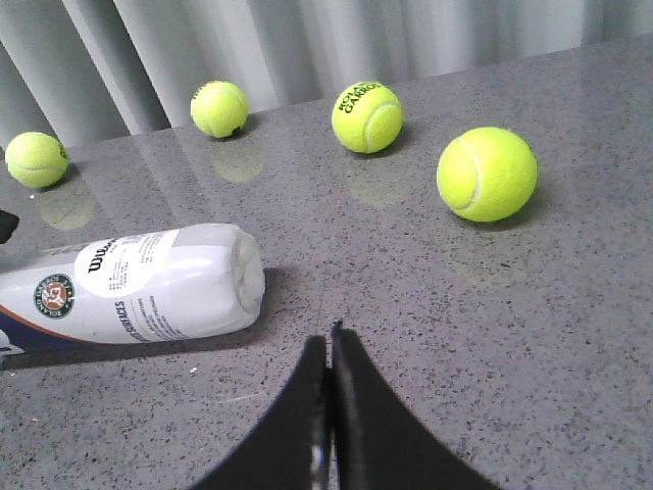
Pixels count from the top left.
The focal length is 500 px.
Q: Is it more than 80cm from the camera to pixel <319, 238>? Answer yes or no.
A: No
Q: Is it more than 30cm from the camera to pixel <533, 117>? Answer yes or no.
A: Yes
Q: Is it more than 20cm from the camera to pixel <172, 343>? Answer yes or no.
A: Yes
Q: Is it more than 55cm from the camera to pixel <222, 442>? Answer yes or no.
A: No
Q: Is it more than 80cm from the camera to pixel <278, 123>? Answer yes or no.
A: No
